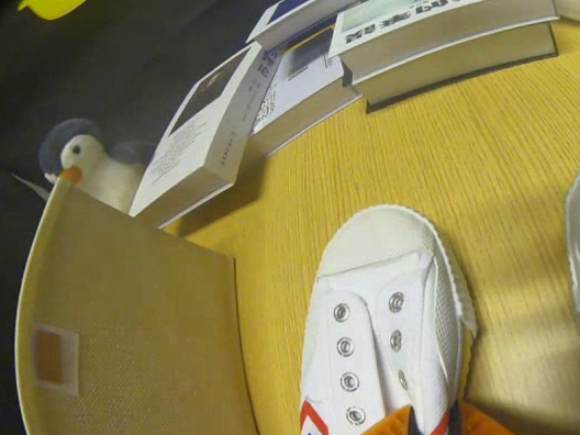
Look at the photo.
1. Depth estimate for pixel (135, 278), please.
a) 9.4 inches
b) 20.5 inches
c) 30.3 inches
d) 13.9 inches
a
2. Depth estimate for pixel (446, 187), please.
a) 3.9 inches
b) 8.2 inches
b
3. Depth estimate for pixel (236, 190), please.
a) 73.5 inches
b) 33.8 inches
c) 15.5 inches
c
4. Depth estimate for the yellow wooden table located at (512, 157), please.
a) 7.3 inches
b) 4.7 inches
a
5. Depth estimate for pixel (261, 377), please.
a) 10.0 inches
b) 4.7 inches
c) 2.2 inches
a
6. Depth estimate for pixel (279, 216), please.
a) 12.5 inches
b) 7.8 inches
a
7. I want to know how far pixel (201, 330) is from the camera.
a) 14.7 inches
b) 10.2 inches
b
